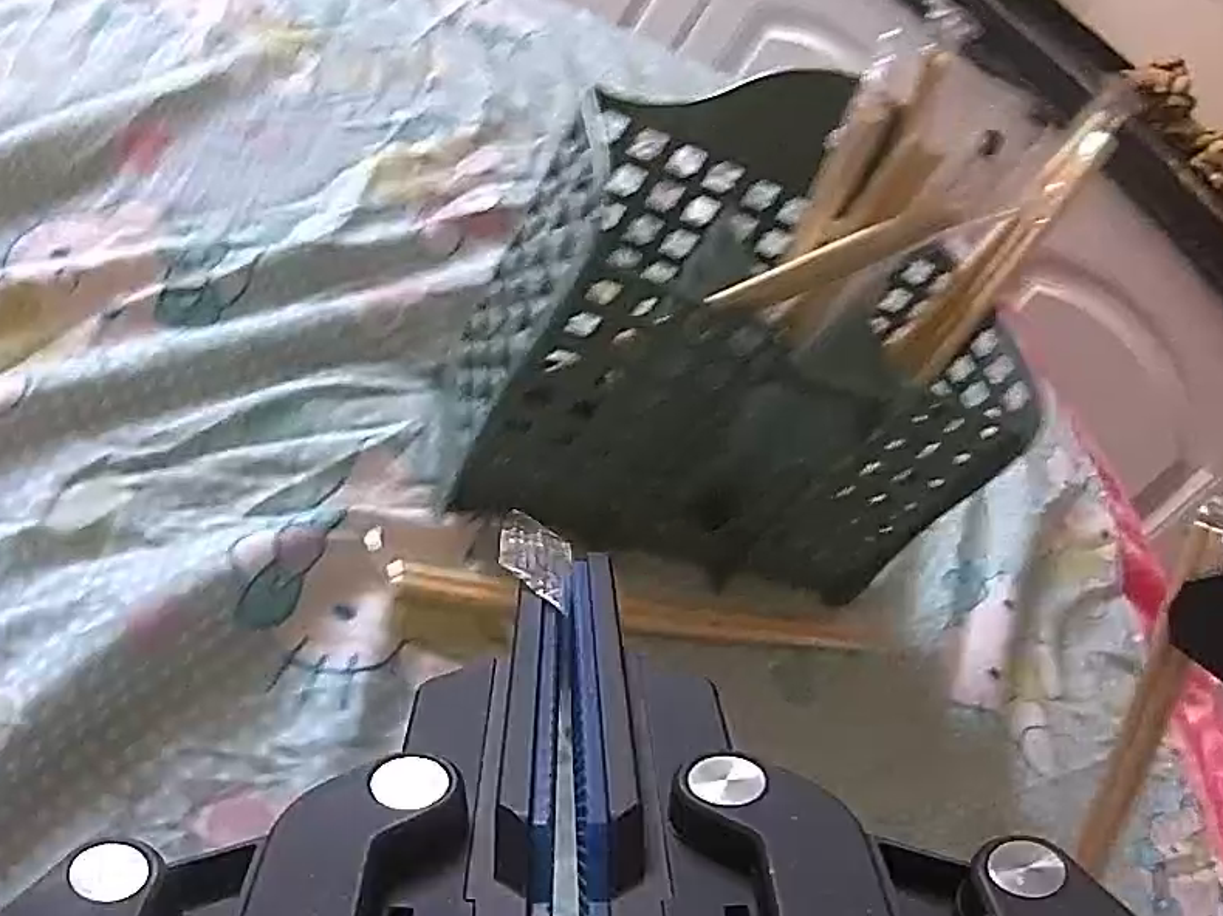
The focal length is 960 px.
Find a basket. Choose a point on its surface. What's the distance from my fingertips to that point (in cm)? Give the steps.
Where the fingertips would meet: at (547, 622), depth ≈ 13.1 cm
Basket: at (613, 410), depth ≈ 28.0 cm
Forward = object depth - fingertip depth = 28.0 - 13.1 = 14.9 cm
Right of the fingertips ≈ 1.9 cm
Down from the fingertips ≈ -2.4 cm
Straight-line distance = sqrt(forward^2 + right^2 + down^2) = sqrt(14.9^2 + 1.9^2 + (-2.4)^2) = 15.2 cm
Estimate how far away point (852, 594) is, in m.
0.355
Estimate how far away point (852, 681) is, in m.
0.333
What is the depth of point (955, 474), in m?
0.311
